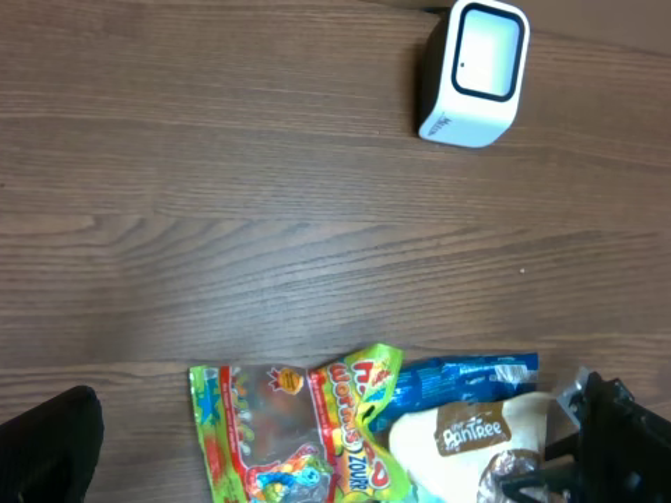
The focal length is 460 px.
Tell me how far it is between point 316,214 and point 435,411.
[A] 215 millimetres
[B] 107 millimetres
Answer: A
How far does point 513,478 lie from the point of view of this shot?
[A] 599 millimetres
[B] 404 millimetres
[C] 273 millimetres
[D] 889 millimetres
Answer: B
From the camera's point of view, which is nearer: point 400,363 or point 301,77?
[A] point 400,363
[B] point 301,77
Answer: A
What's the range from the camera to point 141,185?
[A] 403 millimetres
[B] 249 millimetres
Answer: A
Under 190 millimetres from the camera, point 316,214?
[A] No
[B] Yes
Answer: A
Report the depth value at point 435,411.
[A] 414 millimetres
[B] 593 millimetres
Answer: A
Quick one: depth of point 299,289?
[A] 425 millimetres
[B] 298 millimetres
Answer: A
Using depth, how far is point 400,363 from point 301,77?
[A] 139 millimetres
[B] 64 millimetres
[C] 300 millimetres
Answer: C
